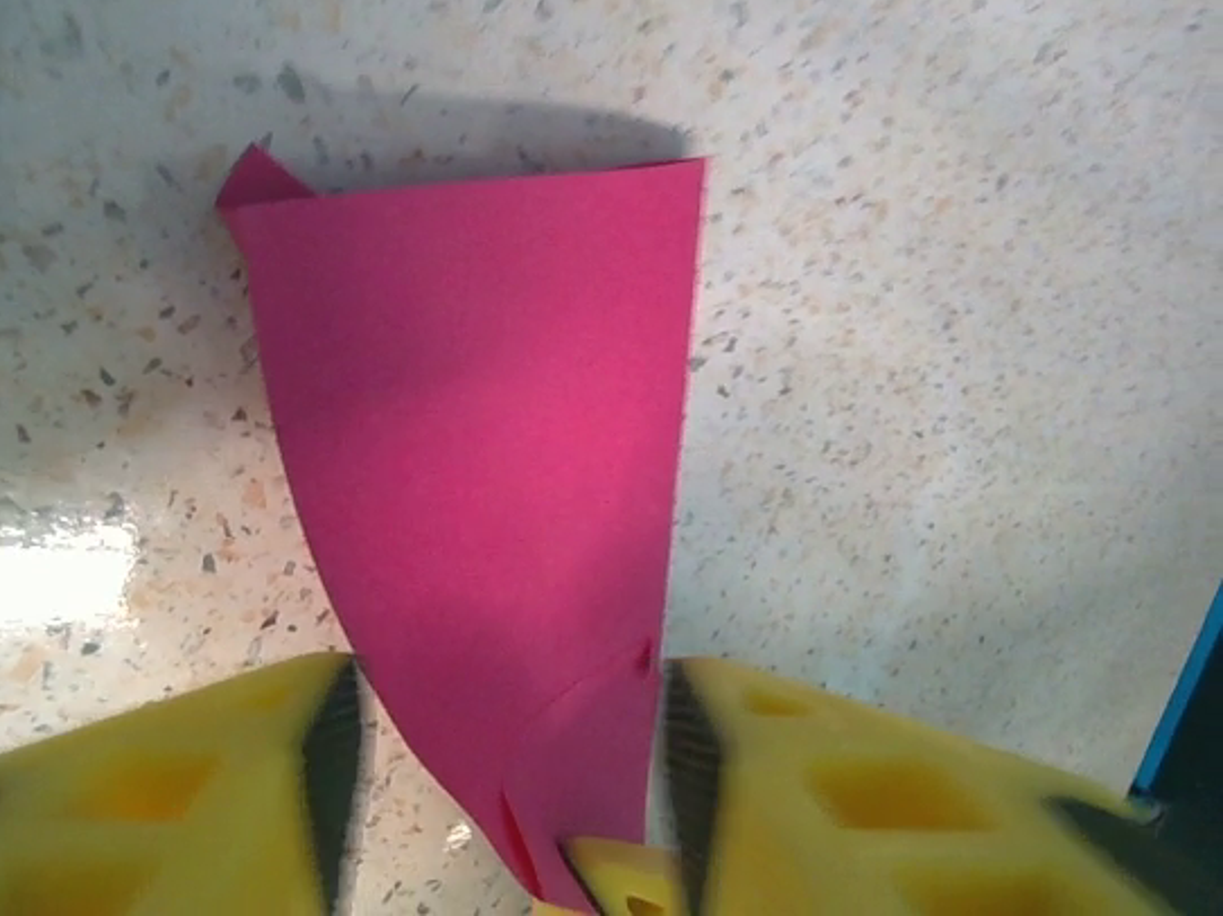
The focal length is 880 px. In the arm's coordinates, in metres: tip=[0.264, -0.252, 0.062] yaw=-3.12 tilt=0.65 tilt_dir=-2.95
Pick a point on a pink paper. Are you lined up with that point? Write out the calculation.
Pink paper: pixel (479, 420)
Spot straight below the gripper: (309, 502)
Error right in the picture ≈ 0.029 m
Error up in the picture ≈ 0.006 m
Picture right, in the arm's axes = (cos(yaw), sin(yaw)) = (cos(-3.12), sin(-3.12)) = (-1.000, -0.022)
Picture up, in the arm's axes = (-sin(yaw), cos(yaw)) = (0.022, -1.000)
Move = error right × picture right + error up × picture up = 0.029 × (-1.000, -0.022) + 0.006 × (0.022, -1.000) = (-0.029, -0.007) m
Goal = tip + move = (0.264, -0.252) + (-0.029, -0.007) = (0.235, -0.259) m
Distance to move = √((-0.029)² + (-0.007)²) = 0.030 m
Lined up (within 0.02 m)? 0.030 ≥ 0.02, so no
